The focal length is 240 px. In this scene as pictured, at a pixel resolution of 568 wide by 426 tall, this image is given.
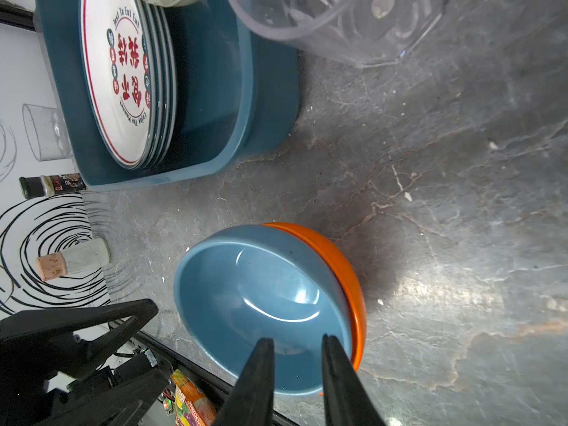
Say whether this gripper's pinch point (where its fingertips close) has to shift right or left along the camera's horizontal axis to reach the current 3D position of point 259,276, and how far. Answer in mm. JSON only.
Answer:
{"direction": "left", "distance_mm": 23}

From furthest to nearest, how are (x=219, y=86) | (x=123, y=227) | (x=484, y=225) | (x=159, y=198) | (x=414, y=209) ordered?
(x=123, y=227) → (x=159, y=198) → (x=219, y=86) → (x=414, y=209) → (x=484, y=225)

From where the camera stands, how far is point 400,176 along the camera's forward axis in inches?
5.94

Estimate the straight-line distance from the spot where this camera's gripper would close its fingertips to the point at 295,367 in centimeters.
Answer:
9.1

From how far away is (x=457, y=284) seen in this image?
5.59 inches

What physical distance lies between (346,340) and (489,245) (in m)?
0.10

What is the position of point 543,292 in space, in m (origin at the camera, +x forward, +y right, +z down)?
(0.118, 0.135, 0.039)

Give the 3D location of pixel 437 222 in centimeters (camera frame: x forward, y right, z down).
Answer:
(14.2, 9.5, 0.5)

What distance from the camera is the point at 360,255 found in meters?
0.18

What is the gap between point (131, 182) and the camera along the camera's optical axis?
23.1 centimetres

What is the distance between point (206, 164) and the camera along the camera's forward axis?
0.15 meters

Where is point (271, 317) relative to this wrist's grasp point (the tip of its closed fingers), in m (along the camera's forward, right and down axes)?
(0.097, -0.014, 0.028)

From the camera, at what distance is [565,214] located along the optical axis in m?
0.11

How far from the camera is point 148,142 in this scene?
9.69 inches

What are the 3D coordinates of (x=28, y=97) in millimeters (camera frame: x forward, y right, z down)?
(626, -635, -271)

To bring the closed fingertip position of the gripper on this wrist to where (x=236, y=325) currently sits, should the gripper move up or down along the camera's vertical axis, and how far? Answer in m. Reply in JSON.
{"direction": "down", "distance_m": 0.032}

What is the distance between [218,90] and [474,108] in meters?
0.21

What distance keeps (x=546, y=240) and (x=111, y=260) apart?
725 mm

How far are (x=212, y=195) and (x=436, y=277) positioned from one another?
23.4cm

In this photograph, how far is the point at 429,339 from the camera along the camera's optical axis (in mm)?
159

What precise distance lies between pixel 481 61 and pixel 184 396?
1.625 ft

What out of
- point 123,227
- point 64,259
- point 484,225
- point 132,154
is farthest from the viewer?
point 64,259

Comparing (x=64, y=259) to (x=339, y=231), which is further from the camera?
(x=64, y=259)

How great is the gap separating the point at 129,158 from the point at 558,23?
1.226 feet

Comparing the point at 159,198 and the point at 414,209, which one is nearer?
the point at 414,209

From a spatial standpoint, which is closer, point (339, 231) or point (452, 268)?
point (452, 268)

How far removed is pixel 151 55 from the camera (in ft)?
0.69
